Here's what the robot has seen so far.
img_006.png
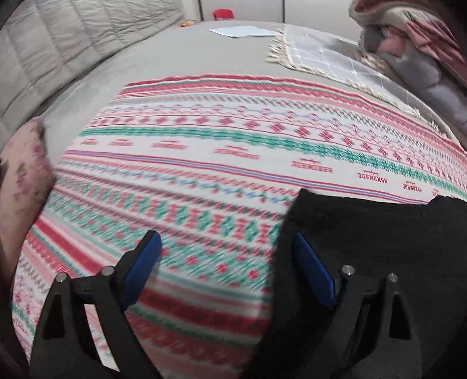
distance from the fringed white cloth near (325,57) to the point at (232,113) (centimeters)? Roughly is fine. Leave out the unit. 35
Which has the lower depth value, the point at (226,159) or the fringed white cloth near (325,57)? point at (226,159)
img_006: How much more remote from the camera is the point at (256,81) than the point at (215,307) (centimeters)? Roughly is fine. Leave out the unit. 13
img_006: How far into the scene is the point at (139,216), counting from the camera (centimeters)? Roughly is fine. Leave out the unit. 13
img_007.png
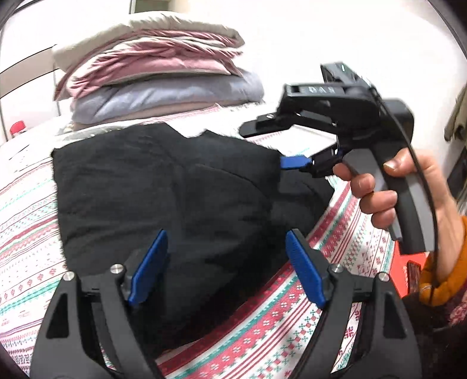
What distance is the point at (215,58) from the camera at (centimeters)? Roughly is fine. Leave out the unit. 62
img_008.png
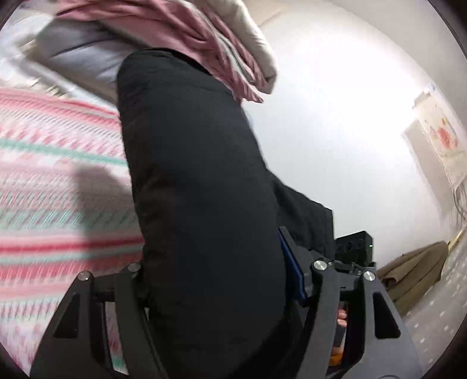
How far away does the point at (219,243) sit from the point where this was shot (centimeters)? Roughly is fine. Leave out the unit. 7
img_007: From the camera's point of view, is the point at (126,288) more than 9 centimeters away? No.
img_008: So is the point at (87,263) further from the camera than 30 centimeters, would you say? No.
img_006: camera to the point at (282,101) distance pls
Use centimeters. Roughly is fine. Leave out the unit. 20
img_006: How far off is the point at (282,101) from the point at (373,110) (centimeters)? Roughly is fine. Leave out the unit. 15
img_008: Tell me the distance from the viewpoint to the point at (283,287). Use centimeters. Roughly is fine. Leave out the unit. 8
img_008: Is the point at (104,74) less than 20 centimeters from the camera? No.
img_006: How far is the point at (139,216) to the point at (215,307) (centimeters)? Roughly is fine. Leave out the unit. 9
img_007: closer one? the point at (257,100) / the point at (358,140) point at (358,140)
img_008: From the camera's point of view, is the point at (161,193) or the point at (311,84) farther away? point at (311,84)
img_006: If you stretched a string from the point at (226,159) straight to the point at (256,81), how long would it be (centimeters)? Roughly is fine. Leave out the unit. 15
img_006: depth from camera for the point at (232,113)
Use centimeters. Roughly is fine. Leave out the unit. 19
